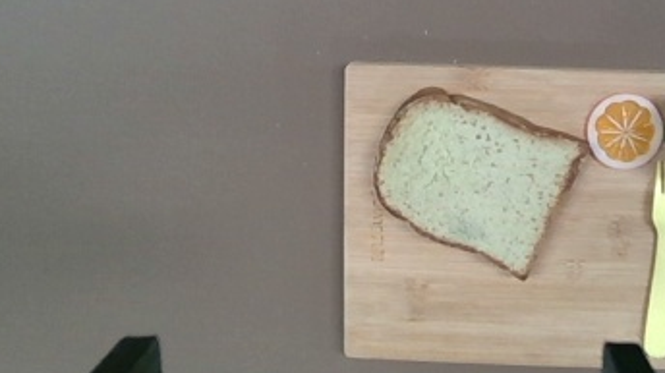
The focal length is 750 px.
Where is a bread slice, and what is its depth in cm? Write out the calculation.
Location: (478, 176)
Endpoints: (383, 134), (554, 210)
Size in pixels = sqrt((554 - 383)^2 + (210 - 134)^2) = 187 px
Real size: about 14.0 cm
Distance = focal length * real size / size in pixels = 750 * 14.0 / 187 = 56.1 cm
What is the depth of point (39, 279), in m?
0.613
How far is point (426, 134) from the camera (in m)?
0.567
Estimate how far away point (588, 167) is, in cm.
56.9
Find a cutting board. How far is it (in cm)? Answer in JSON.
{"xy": [422, 298], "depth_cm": 59.1}
